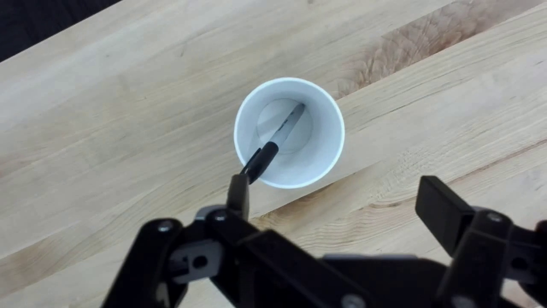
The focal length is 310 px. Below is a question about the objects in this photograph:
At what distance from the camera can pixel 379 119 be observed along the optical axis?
14.10 inches

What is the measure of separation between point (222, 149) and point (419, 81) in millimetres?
236

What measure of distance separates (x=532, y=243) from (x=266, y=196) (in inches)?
11.02

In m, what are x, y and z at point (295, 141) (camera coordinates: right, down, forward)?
(0.023, -0.016, 0.353)

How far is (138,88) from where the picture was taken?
35.1 centimetres

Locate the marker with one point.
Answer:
(280, 134)

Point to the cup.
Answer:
(337, 150)

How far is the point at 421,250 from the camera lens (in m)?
0.382

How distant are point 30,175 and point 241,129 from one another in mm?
279

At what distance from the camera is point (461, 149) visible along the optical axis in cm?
36.4

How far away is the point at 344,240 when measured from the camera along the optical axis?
1.245ft

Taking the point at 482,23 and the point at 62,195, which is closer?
the point at 482,23

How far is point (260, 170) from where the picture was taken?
250 millimetres

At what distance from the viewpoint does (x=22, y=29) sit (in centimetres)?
118.7

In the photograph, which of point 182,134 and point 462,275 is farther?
point 182,134

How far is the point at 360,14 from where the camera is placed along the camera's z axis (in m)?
0.341

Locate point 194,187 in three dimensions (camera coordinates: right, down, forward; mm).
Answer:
(-95, 38, 369)

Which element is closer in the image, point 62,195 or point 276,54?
point 276,54

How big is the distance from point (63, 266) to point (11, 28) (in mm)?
1252
